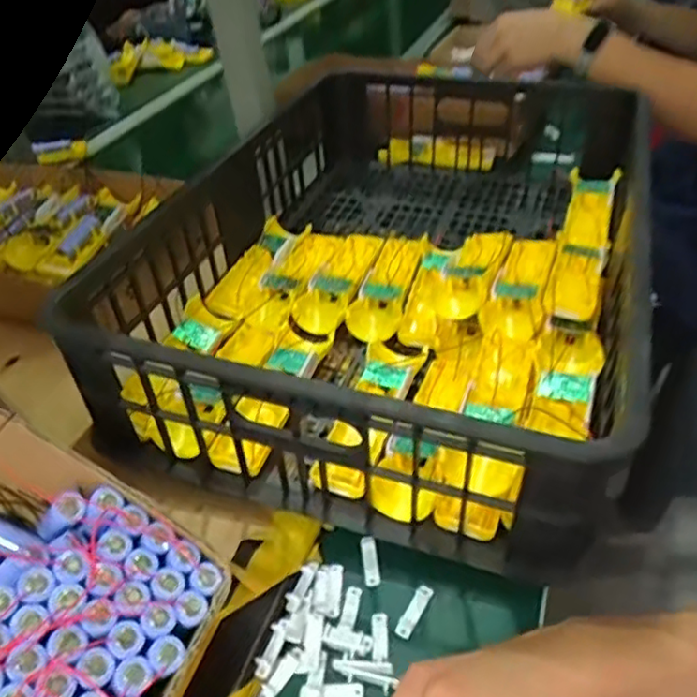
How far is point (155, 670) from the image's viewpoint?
31.9 cm

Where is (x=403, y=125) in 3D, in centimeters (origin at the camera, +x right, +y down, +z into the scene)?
(7.4, -30.3, 85.0)

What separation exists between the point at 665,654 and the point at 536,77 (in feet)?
2.47

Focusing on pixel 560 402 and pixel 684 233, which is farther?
pixel 684 233

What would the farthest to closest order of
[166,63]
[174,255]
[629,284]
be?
[166,63] > [174,255] > [629,284]

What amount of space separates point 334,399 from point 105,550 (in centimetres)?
15.0

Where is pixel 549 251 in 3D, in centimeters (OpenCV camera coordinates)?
(19.6, -9.5, 61.4)

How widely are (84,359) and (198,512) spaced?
140 mm

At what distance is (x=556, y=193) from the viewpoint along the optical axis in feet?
2.50

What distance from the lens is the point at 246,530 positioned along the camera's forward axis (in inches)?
17.92

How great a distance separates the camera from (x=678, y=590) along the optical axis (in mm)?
1176

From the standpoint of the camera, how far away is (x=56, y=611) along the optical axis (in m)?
0.32

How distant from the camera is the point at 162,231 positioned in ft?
1.82

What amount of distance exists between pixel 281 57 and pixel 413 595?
171.3 centimetres

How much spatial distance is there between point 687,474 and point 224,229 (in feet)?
3.29

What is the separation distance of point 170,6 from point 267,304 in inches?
50.66

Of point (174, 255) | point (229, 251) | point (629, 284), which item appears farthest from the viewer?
point (229, 251)

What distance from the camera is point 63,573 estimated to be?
13.11 inches

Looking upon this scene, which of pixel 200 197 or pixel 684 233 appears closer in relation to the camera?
pixel 200 197

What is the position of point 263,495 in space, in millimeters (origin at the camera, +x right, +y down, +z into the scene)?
(-63, 108, 464)

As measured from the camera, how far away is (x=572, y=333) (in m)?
0.54

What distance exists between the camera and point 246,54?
2.409 feet

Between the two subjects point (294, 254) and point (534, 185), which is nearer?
point (294, 254)
